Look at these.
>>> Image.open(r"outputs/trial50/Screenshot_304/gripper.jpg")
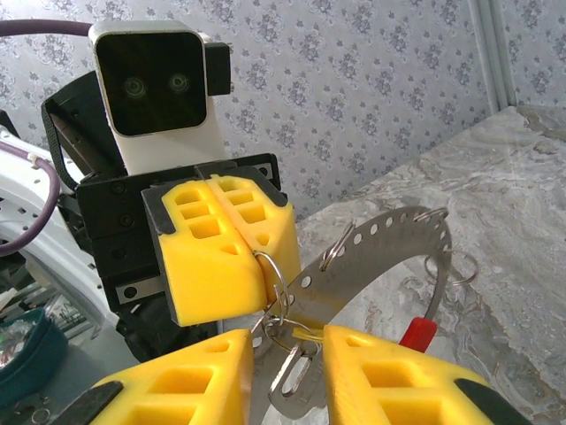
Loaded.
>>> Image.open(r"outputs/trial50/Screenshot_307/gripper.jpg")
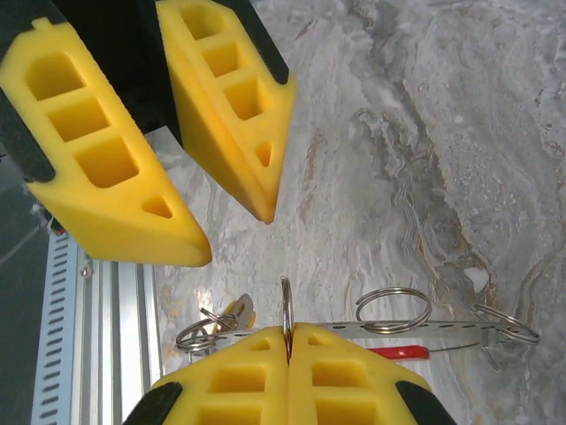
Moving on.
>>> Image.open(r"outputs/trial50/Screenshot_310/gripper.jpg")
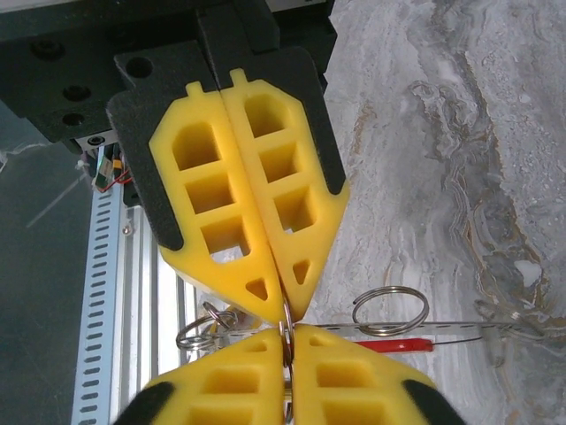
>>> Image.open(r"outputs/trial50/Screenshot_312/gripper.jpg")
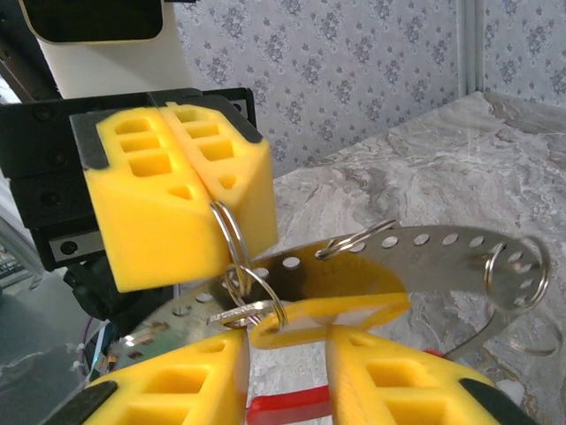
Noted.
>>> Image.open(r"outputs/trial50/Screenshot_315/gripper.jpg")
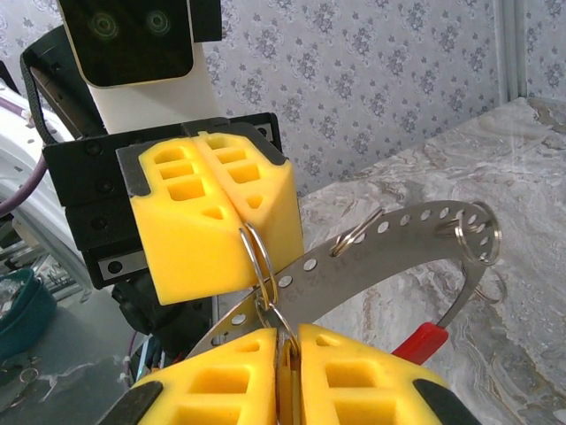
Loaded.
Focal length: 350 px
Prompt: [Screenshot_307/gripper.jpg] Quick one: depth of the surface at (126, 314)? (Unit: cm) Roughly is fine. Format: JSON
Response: {"value_cm": 35}

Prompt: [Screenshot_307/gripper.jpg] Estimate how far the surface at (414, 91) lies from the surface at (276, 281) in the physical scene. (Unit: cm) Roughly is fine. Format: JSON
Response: {"value_cm": 28}

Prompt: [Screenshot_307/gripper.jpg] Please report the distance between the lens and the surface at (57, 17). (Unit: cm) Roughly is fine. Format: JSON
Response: {"value_cm": 8}

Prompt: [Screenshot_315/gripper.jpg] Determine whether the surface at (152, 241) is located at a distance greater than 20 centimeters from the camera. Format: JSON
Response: {"value": false}

